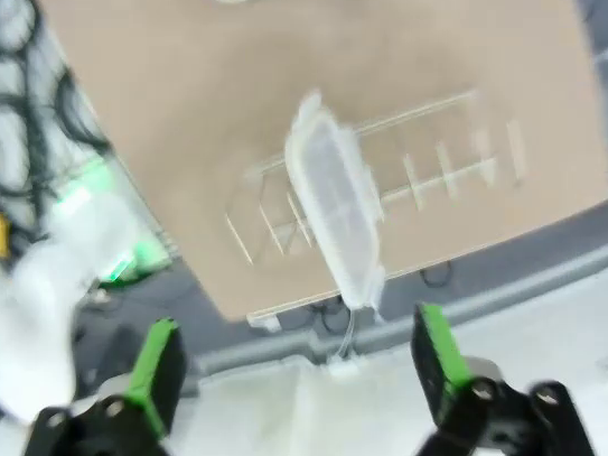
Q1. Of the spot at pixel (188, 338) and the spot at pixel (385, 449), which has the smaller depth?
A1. Comparing how far the spot at pixel (188, 338) and the spot at pixel (385, 449) are from the camera, the nearer is the spot at pixel (385, 449).

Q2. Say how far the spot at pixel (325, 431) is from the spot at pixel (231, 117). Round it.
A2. The distance of the spot at pixel (325, 431) from the spot at pixel (231, 117) is about 1.5 m.

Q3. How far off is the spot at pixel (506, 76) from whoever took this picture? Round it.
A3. The camera sees the spot at pixel (506, 76) at a depth of 0.4 m.

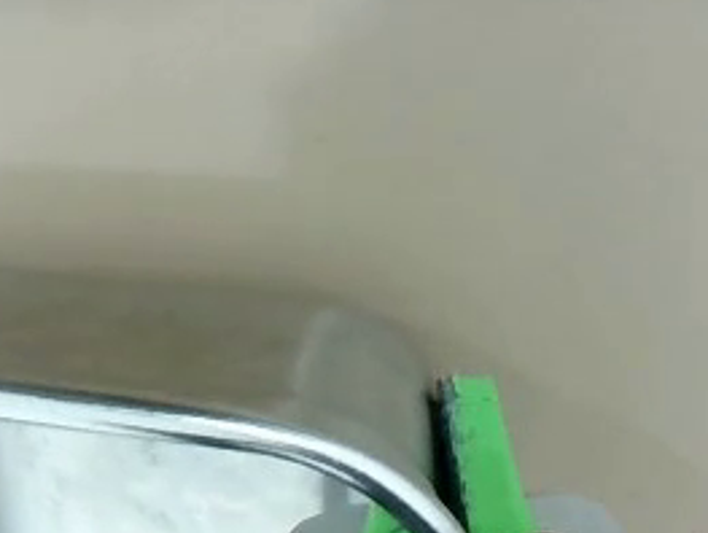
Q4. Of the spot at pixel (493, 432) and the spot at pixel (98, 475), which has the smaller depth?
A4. Comparing how far the spot at pixel (493, 432) and the spot at pixel (98, 475) are from the camera, the nearer is the spot at pixel (493, 432).

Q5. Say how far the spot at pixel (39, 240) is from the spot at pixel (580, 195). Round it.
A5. The distance of the spot at pixel (39, 240) from the spot at pixel (580, 195) is about 0.1 m.

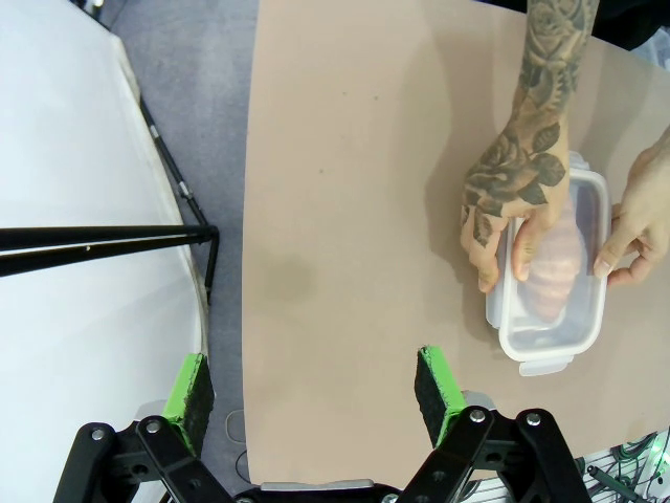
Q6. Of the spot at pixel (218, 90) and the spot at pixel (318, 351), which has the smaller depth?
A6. Comparing how far the spot at pixel (218, 90) and the spot at pixel (318, 351) are from the camera, the nearer is the spot at pixel (318, 351).

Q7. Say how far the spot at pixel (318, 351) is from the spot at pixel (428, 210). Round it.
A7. The distance of the spot at pixel (318, 351) from the spot at pixel (428, 210) is about 0.2 m.

